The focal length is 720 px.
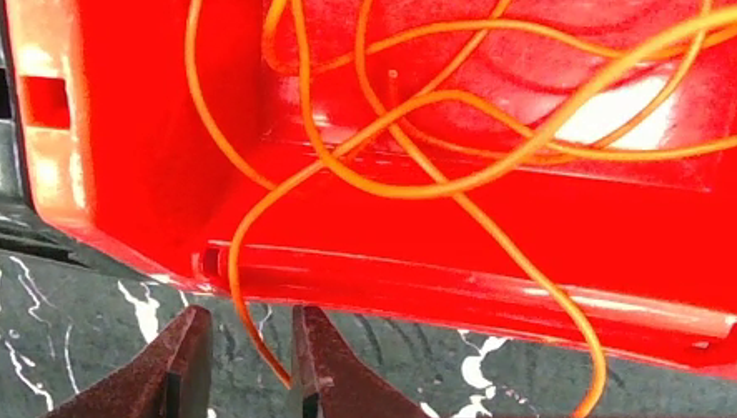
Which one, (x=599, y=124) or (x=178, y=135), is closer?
(x=178, y=135)

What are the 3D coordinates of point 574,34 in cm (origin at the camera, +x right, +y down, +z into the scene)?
(4.0, -3.5, 15.1)

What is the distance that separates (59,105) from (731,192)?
128 mm

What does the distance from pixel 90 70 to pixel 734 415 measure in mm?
170

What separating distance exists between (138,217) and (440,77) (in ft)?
0.244

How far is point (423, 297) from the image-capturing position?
135mm

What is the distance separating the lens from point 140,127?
0.103 meters

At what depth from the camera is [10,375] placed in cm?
21.9

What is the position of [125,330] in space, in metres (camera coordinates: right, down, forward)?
(-0.071, 0.036, 0.204)

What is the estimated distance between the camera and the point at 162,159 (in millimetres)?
113

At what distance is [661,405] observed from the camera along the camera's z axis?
18.5 centimetres

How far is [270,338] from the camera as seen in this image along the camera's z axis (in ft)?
0.643

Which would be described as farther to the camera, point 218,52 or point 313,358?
point 218,52

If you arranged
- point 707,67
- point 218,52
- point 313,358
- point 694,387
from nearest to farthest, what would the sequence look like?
point 313,358, point 218,52, point 707,67, point 694,387

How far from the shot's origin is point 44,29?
0.084 m

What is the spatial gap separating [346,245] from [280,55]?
1.95 inches

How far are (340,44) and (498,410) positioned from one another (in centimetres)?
10.4

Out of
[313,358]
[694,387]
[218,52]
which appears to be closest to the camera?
[313,358]

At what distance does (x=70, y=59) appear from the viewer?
0.085m

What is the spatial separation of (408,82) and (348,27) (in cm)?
1.7

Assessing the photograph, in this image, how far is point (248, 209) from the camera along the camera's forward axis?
141 mm

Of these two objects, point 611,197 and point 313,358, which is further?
point 611,197

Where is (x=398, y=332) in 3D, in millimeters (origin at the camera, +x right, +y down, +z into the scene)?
(7, 32, 189)
